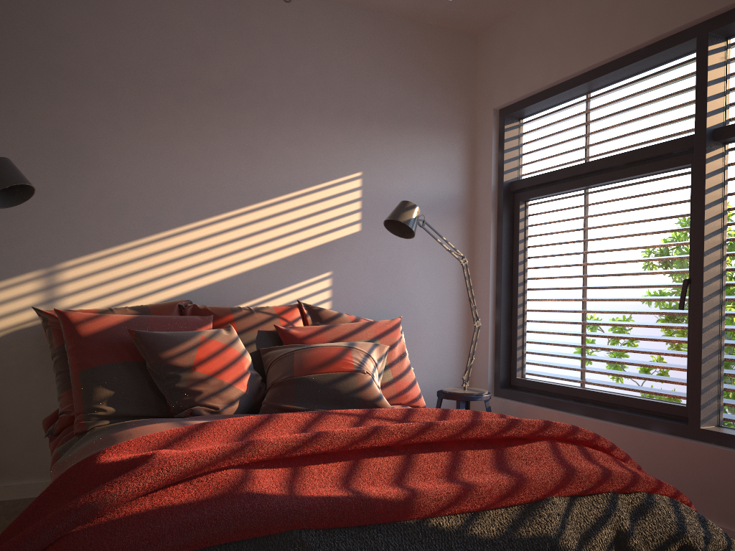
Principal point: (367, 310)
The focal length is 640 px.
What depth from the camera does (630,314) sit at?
345 centimetres

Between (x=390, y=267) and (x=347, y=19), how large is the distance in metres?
1.59

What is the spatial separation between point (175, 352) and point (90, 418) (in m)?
0.43

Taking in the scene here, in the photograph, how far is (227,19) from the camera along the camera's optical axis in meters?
3.67

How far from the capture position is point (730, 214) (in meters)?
2.94

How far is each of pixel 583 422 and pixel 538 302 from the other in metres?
0.90

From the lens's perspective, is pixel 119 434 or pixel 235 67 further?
pixel 235 67

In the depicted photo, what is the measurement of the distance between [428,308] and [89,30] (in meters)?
2.56

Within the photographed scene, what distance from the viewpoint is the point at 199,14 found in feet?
11.8

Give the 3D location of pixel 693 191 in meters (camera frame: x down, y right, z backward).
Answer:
(-0.58, 1.57, -3.06)

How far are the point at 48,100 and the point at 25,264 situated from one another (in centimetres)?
85

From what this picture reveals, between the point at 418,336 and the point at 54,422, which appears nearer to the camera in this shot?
the point at 54,422

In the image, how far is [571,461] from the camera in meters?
2.06

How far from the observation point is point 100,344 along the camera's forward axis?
2.80m

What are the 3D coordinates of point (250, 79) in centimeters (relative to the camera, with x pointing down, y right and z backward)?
(-135, -69, -373)

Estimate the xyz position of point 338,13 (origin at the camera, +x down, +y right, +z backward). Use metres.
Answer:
(-1.86, -0.18, -3.97)

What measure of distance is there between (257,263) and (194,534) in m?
2.47

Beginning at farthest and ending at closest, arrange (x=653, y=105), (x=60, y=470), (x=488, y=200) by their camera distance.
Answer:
(x=488, y=200), (x=653, y=105), (x=60, y=470)

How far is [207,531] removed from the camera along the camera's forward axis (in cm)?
145

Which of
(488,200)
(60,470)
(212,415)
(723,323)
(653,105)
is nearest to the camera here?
(60,470)

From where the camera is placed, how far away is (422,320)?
427 centimetres

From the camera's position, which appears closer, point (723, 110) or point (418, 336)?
point (723, 110)

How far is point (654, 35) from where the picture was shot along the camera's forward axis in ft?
10.2
